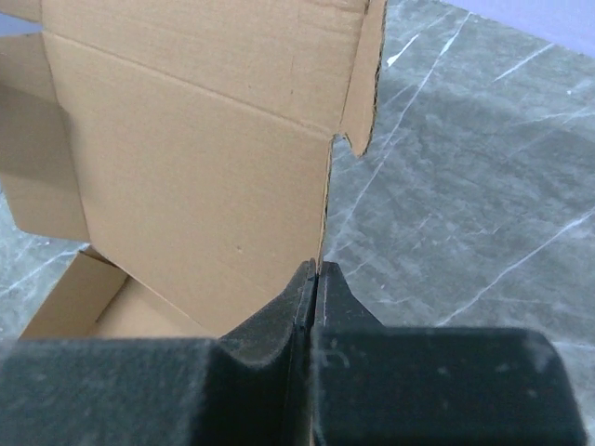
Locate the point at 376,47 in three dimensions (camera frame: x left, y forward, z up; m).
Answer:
(-0.027, 0.134, 0.059)

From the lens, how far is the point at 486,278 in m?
0.30

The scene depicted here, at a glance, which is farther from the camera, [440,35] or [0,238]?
[0,238]

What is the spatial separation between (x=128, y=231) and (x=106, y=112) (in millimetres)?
91

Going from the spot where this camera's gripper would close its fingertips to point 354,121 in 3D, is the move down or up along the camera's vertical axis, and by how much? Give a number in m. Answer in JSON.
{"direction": "up", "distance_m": 0.056}

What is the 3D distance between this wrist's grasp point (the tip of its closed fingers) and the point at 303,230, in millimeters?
50

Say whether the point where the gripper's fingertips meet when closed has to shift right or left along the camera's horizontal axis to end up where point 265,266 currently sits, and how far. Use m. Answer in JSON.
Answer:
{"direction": "left", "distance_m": 0.027}

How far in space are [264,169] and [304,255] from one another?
47mm

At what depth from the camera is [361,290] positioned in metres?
0.34

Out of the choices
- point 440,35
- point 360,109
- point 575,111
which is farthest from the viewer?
point 440,35

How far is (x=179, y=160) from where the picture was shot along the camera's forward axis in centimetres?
24.3

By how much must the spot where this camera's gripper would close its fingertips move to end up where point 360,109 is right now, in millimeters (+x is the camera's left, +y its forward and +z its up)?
(-14, -2, 60)

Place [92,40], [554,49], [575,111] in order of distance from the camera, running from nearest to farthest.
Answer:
[92,40], [575,111], [554,49]

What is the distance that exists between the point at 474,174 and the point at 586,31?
162mm

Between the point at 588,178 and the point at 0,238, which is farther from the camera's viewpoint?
the point at 0,238

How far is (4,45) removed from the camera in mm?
295

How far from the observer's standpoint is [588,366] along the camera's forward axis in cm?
25.9

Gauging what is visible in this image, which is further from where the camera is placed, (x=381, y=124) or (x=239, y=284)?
(x=381, y=124)

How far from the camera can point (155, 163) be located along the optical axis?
261mm

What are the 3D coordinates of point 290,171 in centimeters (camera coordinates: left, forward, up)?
(0.3, 18.7, 2.4)

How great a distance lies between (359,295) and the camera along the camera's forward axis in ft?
1.11

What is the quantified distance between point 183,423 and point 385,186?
0.35m

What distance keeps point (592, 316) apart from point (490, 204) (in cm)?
11.2

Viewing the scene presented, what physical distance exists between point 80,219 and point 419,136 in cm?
31.0

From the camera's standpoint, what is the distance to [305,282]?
11.8 cm

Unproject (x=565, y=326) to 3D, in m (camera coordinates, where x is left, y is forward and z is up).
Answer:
(-0.194, 0.273, -0.075)

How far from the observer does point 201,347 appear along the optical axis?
3.5 cm
